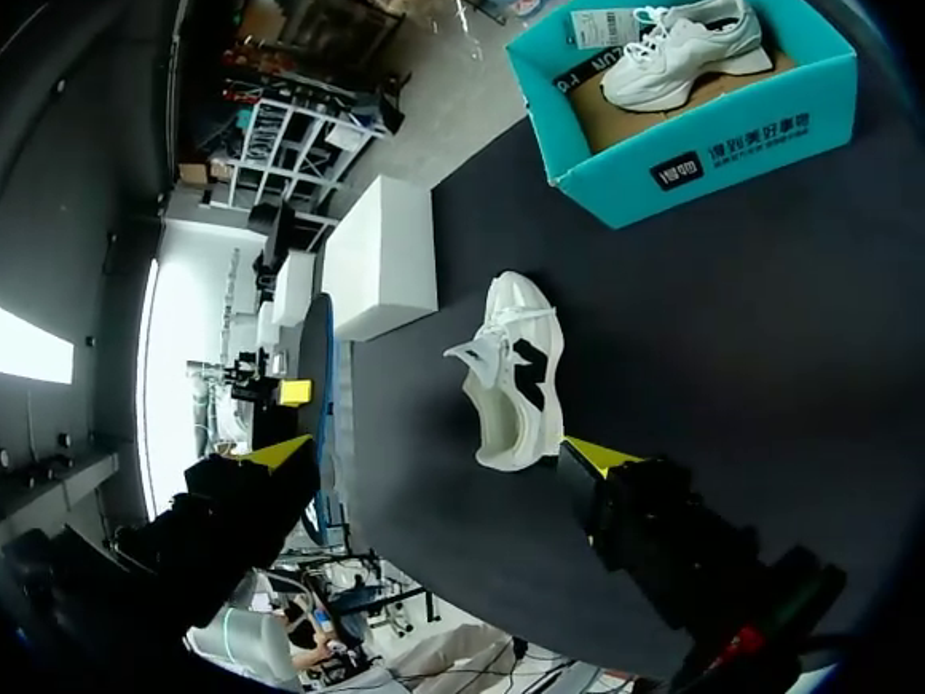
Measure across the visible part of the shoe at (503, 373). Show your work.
Actual size ≈ 14.3 cm
Endpoints: (463, 386), (561, 355)
Apparent size = √((561 - 463)² + (386 - 355)²) = 103 px
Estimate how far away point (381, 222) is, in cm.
65.8
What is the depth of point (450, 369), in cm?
65.3
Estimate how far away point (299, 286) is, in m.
1.629
